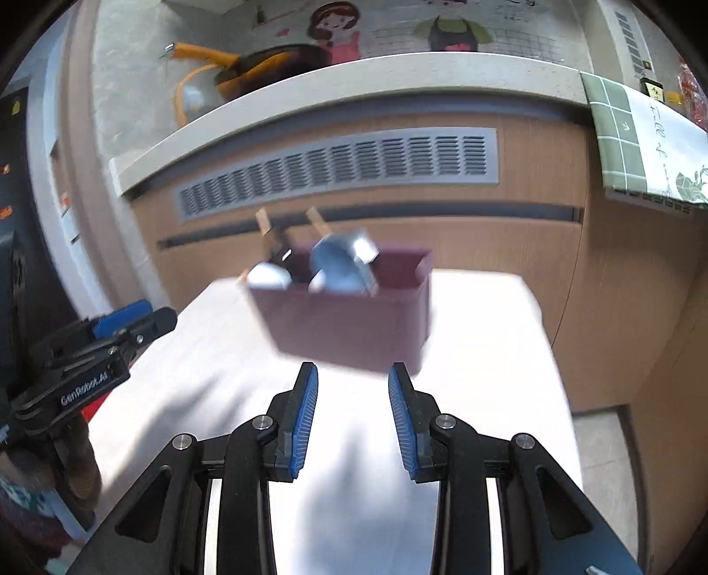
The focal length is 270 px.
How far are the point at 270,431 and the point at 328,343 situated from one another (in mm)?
192

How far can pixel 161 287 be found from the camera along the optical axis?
24.52 inches

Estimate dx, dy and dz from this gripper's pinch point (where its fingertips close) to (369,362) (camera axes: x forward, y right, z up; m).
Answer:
(0.130, 0.016, -0.023)

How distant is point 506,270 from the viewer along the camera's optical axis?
0.376 metres

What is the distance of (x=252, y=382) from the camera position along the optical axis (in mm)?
285

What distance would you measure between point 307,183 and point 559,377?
0.418m

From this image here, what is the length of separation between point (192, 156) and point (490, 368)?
58.0cm

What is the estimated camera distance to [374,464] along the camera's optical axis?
189 millimetres

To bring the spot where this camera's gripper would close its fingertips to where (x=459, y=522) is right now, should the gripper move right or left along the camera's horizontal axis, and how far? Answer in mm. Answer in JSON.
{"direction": "right", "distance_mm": 21}

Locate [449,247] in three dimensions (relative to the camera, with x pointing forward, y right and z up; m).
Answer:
(0.386, 0.146, 0.079)

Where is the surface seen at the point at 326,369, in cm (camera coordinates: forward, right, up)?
(28.7, -2.7, -7.5)

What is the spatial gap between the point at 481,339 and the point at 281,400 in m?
0.255

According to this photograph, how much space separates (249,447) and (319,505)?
151mm

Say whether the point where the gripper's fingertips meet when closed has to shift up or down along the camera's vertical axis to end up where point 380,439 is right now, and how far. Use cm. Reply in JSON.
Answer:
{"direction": "down", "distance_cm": 8.1}

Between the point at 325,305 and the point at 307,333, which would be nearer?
the point at 325,305

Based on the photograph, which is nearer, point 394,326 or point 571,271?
point 394,326

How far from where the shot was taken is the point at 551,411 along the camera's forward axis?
18.4 centimetres

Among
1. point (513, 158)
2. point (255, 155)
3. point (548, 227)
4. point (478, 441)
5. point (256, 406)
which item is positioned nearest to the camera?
point (478, 441)

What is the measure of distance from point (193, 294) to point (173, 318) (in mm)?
513

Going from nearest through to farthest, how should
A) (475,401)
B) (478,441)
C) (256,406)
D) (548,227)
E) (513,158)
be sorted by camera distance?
(478,441) → (475,401) → (256,406) → (513,158) → (548,227)

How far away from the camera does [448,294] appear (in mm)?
359

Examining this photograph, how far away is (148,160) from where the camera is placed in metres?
0.388

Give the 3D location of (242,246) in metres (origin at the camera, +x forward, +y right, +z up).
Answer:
(0.485, -0.209, 0.103)

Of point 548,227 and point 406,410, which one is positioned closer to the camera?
point 406,410

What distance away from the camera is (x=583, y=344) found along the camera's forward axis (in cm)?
39.7

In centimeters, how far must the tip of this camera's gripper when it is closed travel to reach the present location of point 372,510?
12.1

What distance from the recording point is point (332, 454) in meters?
0.202
